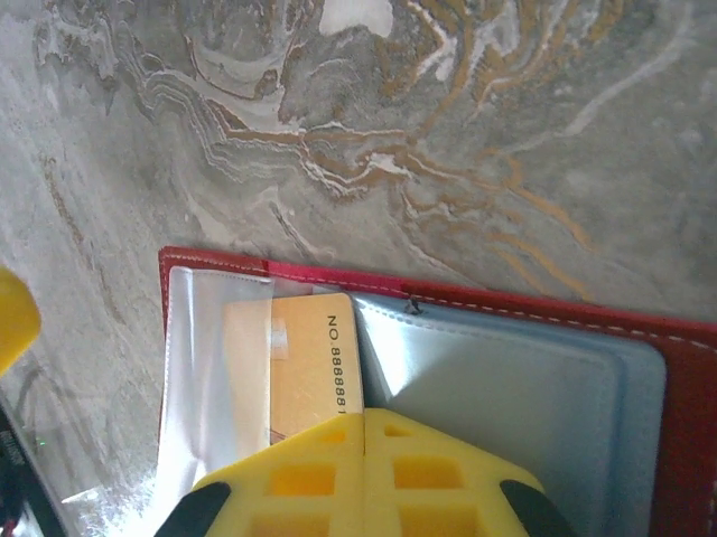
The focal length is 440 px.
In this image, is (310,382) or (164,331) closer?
(310,382)

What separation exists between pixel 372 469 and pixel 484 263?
4.2cm

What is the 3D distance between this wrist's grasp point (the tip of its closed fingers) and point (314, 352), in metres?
0.023

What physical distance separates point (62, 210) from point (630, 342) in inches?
10.17

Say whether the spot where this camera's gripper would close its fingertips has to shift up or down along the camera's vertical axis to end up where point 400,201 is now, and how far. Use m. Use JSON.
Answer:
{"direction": "up", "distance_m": 0.050}

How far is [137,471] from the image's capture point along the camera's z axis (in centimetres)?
20.0

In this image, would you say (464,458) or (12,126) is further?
(12,126)

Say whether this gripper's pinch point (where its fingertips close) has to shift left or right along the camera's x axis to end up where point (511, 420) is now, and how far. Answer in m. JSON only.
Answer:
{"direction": "right", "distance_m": 0.027}

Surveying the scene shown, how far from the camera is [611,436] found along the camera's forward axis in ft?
0.228

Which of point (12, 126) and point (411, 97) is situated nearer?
point (411, 97)

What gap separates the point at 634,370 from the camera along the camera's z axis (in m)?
0.068

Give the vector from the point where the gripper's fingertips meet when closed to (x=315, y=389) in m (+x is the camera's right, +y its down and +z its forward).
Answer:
(-0.012, -0.006, 0.011)

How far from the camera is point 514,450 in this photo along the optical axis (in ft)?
0.261

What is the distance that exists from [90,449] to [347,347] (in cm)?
21.9

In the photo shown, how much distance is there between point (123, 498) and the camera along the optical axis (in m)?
0.214

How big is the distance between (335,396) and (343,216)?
0.042 metres

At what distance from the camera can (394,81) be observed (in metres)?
0.091

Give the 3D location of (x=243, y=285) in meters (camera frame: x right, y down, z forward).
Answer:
(-0.034, 0.005, 0.127)

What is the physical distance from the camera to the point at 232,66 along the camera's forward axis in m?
0.125

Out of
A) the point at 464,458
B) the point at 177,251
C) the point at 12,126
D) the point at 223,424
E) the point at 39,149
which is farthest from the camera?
the point at 12,126

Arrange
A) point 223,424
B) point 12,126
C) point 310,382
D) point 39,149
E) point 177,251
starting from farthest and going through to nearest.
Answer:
point 12,126 > point 39,149 > point 177,251 > point 223,424 > point 310,382

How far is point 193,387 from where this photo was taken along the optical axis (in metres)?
0.144

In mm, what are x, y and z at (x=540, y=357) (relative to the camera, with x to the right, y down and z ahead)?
(31, 15, 76)

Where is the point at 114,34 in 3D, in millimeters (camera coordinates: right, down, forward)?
(-96, -92, 169)

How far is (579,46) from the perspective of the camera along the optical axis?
2.71 inches

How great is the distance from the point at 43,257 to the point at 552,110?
28.8 cm

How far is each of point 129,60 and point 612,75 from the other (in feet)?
0.548
